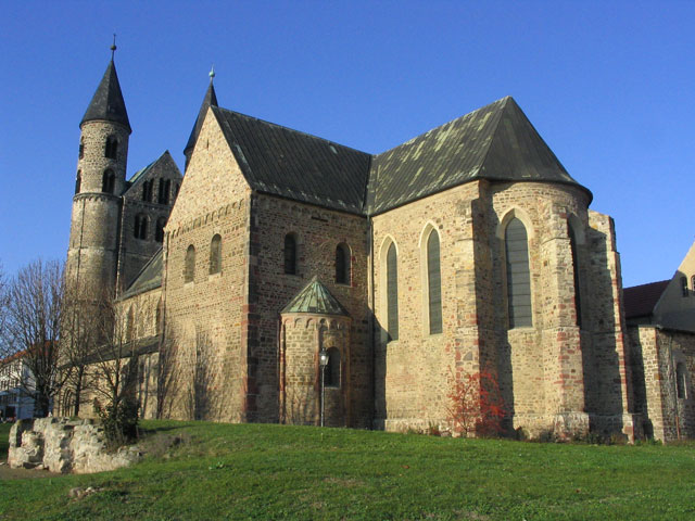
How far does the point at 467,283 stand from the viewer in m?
25.8

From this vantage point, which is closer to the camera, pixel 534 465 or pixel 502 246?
pixel 534 465

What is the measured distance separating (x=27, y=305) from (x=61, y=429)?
1351cm

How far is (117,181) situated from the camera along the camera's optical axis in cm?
5366

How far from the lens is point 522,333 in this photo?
85.8 feet

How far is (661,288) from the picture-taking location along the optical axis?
3903 centimetres

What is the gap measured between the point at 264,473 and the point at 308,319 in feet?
43.2

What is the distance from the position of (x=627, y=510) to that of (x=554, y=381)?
13.5 m

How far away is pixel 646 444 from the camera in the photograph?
2481 centimetres

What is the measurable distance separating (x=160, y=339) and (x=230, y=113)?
1087 cm

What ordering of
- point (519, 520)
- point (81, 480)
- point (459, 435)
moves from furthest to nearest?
point (459, 435), point (81, 480), point (519, 520)

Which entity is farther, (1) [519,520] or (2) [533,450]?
(2) [533,450]

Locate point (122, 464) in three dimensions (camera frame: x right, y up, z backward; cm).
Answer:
(-613, -554, -1961)

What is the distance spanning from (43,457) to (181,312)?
9184mm

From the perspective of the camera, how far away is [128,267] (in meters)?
52.1

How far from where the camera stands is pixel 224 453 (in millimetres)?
18016

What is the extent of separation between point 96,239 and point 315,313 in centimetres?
2960

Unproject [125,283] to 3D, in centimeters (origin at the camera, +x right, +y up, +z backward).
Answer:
(-1567, -165, -5084)

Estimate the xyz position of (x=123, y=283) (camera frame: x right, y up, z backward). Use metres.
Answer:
(-15.62, -1.63, -50.19)

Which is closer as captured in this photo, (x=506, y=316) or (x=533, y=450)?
(x=533, y=450)

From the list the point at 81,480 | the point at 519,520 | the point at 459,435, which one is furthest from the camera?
the point at 459,435

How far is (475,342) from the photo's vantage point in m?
25.2

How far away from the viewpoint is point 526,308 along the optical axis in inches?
1044
